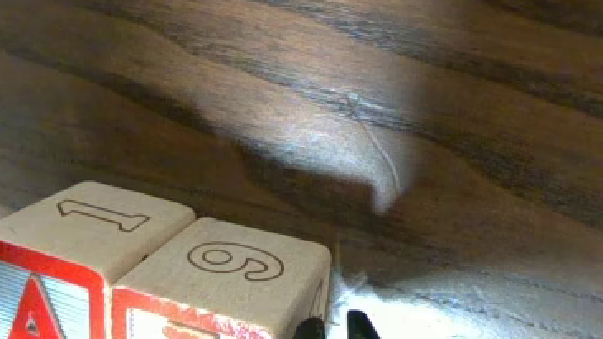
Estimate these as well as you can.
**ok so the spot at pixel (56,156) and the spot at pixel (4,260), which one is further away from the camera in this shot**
The spot at pixel (56,156)

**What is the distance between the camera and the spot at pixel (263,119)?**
103 millimetres

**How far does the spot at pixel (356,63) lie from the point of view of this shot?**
95 millimetres

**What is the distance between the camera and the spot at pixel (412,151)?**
96 millimetres

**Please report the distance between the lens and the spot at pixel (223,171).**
110 millimetres

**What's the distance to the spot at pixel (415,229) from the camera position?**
100 millimetres

